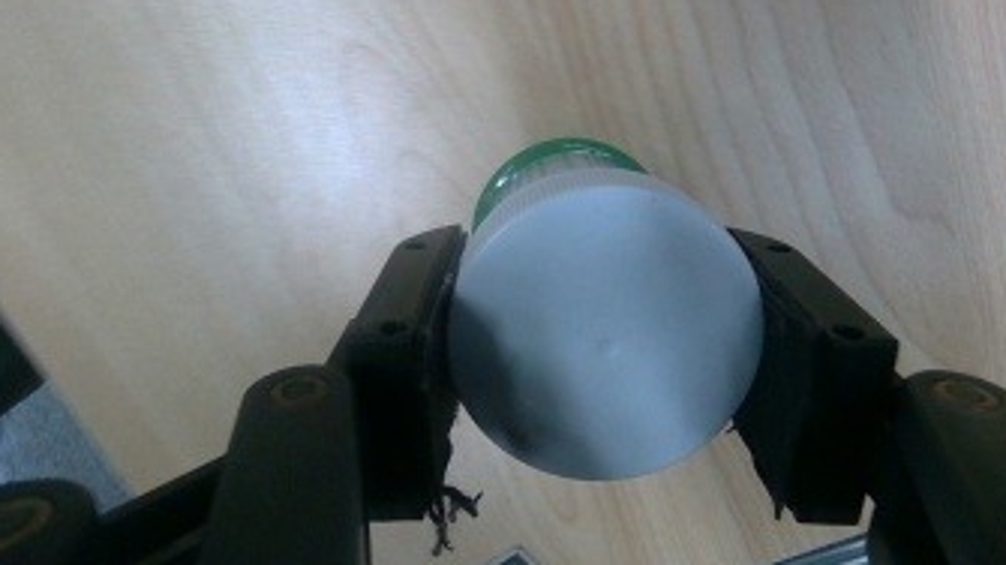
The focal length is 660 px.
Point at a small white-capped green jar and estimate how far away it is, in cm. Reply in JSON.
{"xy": [608, 335], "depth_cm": 8.1}
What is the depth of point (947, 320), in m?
0.187
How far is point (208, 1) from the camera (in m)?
0.160
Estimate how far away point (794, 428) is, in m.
0.076
